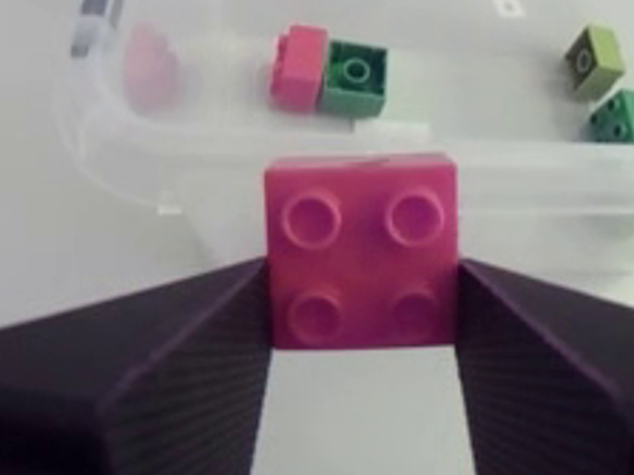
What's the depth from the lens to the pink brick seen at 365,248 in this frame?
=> 10.7 cm
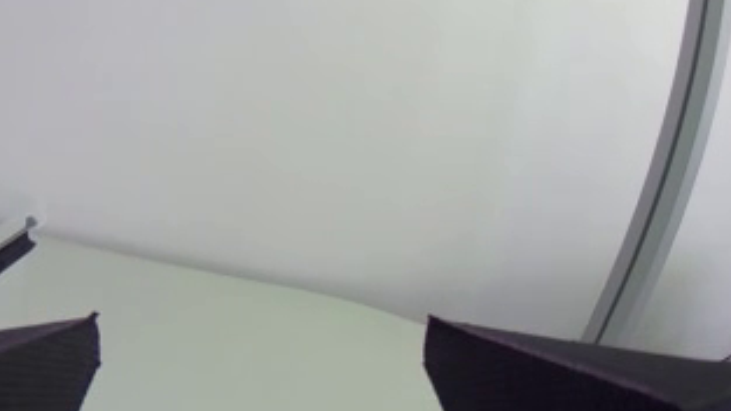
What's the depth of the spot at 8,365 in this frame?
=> 6.7 cm
